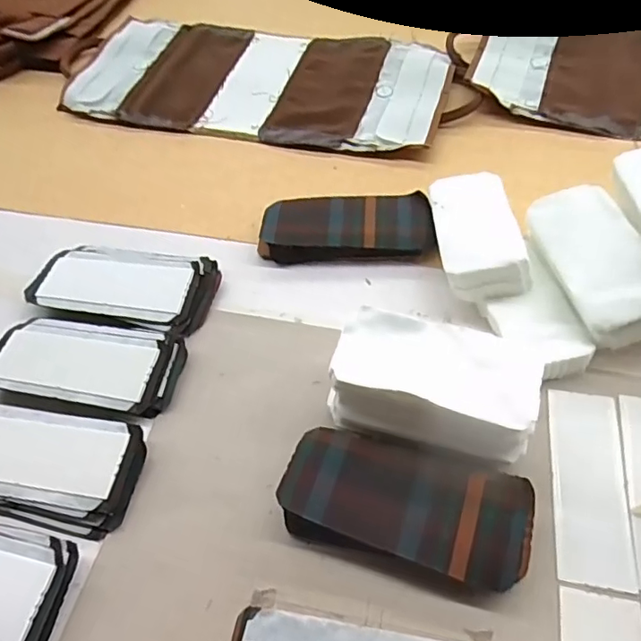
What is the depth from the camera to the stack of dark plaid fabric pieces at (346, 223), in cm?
56.4
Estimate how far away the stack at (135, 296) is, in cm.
54.9
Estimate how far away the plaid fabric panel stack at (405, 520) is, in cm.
39.5
